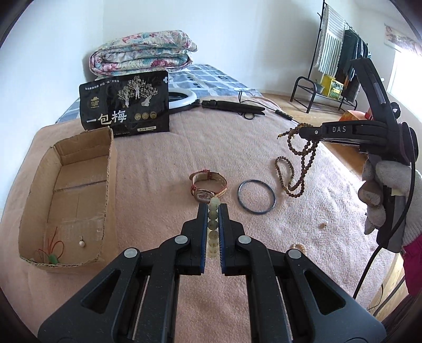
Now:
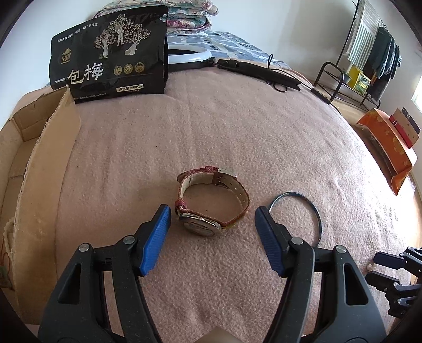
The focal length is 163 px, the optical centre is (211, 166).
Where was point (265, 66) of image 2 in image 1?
[237, 101]
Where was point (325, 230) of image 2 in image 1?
[278, 198]
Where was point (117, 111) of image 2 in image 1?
[141, 144]
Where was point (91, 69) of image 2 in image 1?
[117, 114]
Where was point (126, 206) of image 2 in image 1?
[163, 194]
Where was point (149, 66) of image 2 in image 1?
[159, 114]
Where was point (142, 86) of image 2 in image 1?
[155, 127]
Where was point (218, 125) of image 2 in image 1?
[207, 149]
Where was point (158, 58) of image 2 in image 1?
[164, 108]
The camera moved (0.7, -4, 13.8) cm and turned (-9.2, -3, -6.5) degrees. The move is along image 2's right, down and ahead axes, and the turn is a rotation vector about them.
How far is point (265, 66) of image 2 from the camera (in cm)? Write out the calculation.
Match in image 1: (237, 101)
Lens distortion: too large to triangulate
Estimated depth ≈ 40.5 cm
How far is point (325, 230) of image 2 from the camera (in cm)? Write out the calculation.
Match in image 1: (278, 198)
Lens distortion: too large to triangulate
Estimated depth ≈ 13.3 cm
